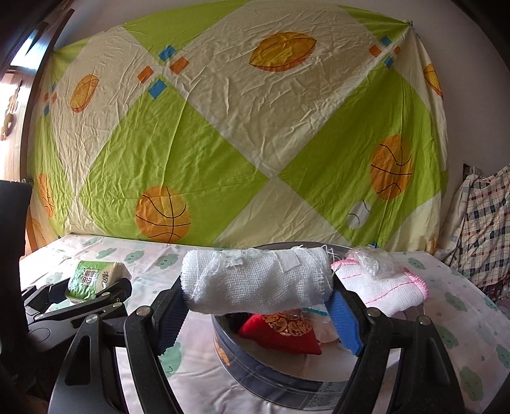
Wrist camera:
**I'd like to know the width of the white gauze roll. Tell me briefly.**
Somewhere near 33 millimeters.

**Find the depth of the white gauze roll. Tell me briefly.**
89 millimeters from the camera.

